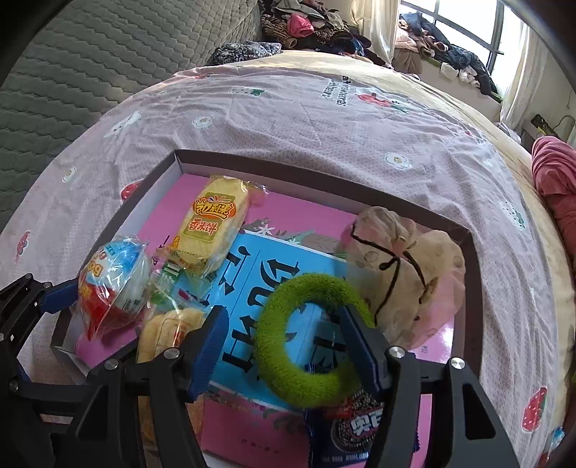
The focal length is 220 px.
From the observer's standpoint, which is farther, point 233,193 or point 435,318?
point 233,193

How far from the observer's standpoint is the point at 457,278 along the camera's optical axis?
0.11 m

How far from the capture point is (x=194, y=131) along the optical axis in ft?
0.83

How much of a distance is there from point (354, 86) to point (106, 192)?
54.9 cm

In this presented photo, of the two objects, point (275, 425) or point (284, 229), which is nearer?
point (275, 425)

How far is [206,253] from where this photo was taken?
0.454 feet

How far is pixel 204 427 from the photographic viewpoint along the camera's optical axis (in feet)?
0.33

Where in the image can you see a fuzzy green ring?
(306, 338)

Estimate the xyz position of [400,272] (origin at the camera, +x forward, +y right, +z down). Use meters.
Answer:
(0.112, 0.064, 0.012)

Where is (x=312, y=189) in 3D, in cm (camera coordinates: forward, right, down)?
(18.5, 2.3, -5.3)

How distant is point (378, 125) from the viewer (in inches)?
10.90

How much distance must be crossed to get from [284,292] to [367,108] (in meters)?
0.37

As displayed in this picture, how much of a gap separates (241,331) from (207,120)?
29.0cm

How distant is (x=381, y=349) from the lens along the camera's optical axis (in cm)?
7.6

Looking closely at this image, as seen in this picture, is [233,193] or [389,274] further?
[233,193]

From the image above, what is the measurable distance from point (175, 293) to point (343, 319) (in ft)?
0.39

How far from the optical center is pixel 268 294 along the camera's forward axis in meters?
0.15

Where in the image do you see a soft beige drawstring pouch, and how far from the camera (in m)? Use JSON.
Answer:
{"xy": [396, 273], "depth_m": 0.113}

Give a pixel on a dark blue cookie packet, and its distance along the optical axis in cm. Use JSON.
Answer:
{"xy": [345, 432], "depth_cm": 8.3}

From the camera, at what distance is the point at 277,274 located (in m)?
0.16
